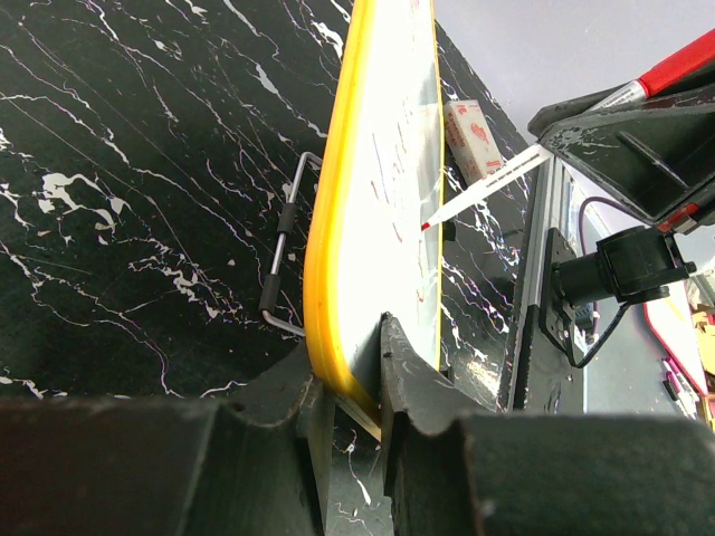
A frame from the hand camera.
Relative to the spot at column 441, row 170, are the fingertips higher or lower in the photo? lower
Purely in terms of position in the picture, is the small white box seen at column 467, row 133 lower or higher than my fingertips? higher
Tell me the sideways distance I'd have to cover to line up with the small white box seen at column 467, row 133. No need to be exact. 129 mm right
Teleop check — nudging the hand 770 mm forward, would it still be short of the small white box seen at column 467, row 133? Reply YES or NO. NO
